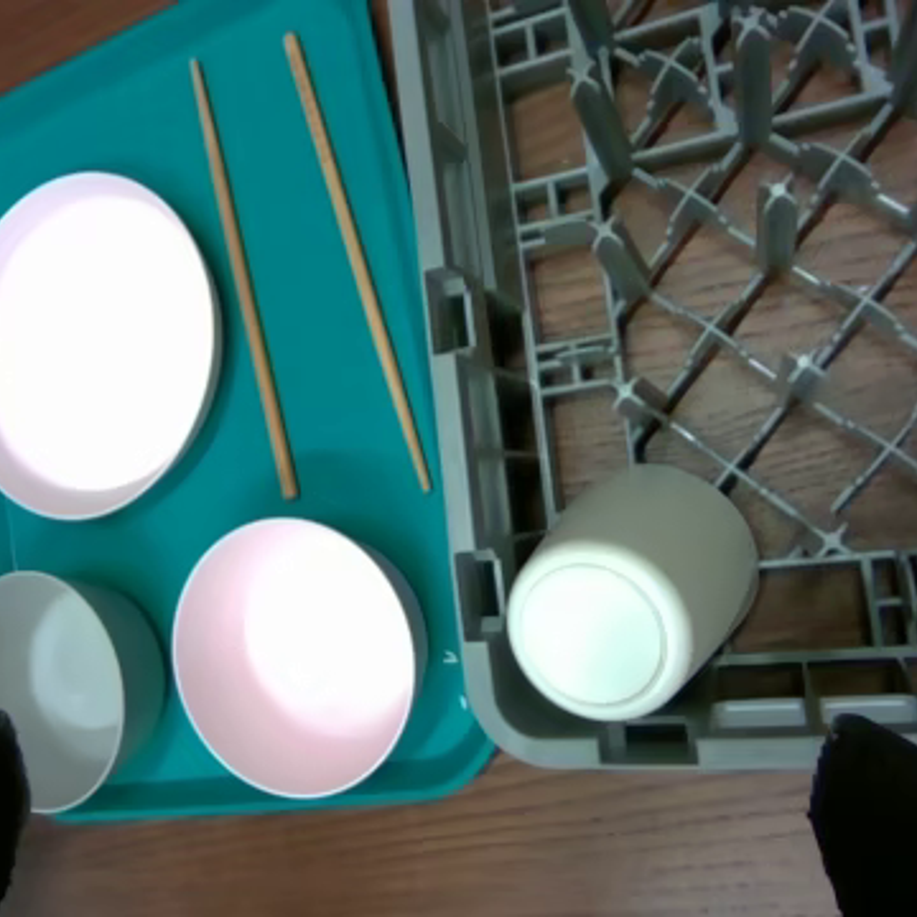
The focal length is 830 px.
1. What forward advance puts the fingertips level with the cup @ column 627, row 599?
About 12.6 cm
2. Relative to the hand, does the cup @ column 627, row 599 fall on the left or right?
Right
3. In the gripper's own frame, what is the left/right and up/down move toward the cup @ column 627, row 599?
Right: 6.0 cm; down: 6.4 cm
